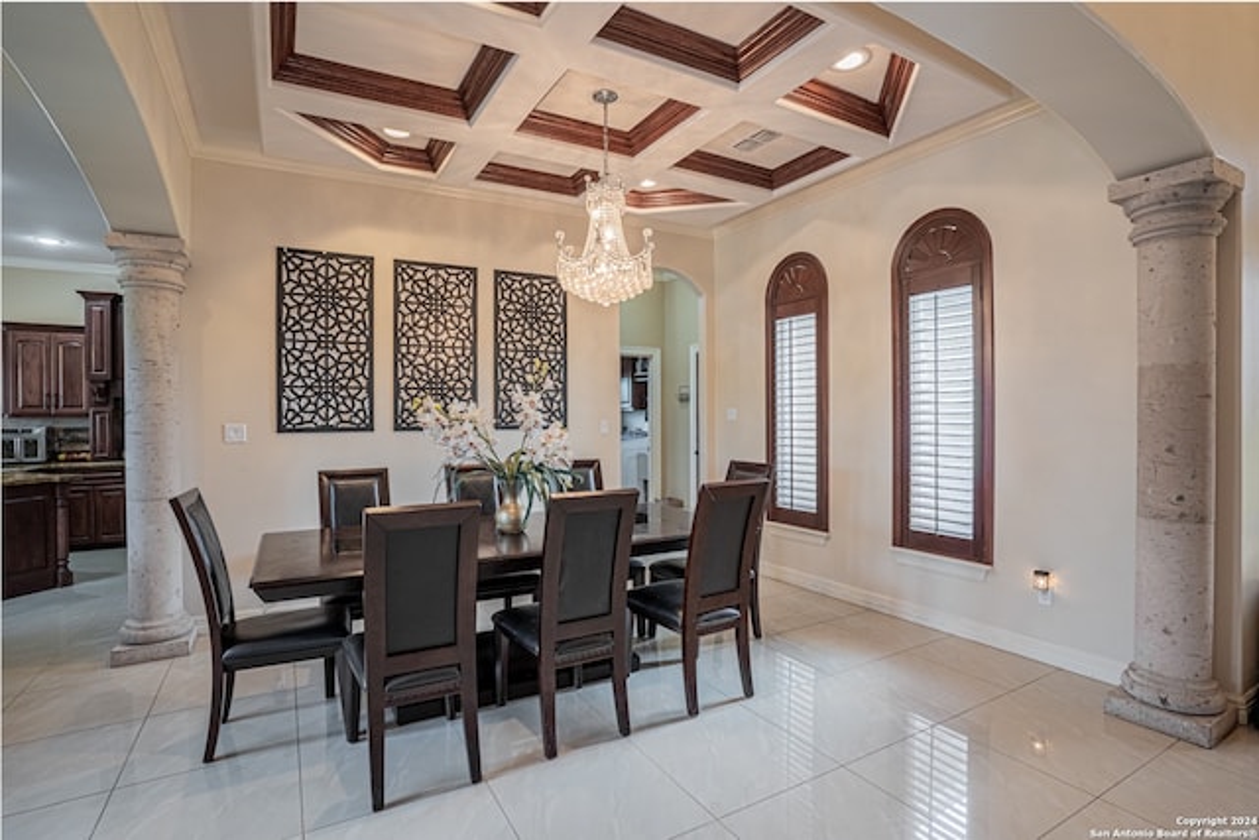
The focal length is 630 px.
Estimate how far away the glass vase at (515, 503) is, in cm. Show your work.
Edge pixels: (514, 478), (513, 535)
Physical span ≈ 29.0 cm
Apparent span = √((514 − 513)² + (535 − 478)²) = 57 px
Distance from the camera = focal length × physical span / apparent span = 630 × 29.0 / 57 = 320.5 cm
